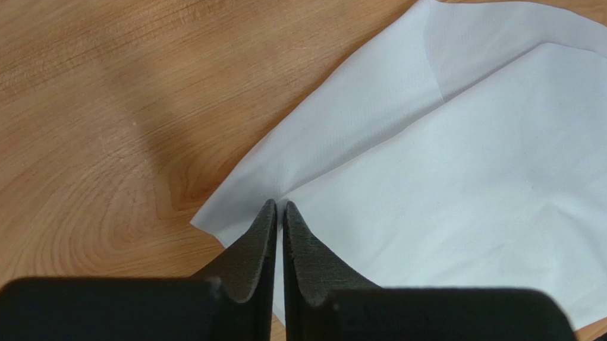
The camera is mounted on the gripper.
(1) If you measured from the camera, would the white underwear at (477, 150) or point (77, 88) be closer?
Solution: Point (77, 88) sits closer.
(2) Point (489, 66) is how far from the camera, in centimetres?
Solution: Looks like 16.4 centimetres.
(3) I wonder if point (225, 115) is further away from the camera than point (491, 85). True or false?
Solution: False
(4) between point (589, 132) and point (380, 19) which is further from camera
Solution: Point (589, 132) sits farther back.
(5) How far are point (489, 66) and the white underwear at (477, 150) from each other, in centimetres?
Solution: approx 3.6 centimetres
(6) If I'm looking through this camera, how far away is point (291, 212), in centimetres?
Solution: Point (291, 212) sits about 13.4 centimetres away.
